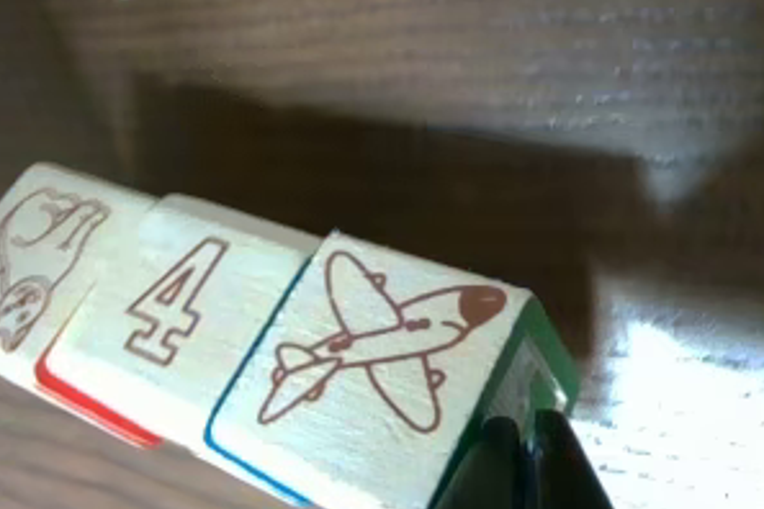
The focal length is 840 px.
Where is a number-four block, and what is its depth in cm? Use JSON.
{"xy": [266, 345], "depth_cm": 10.2}
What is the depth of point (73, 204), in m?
0.124
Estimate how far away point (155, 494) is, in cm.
16.8
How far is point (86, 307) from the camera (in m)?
0.113
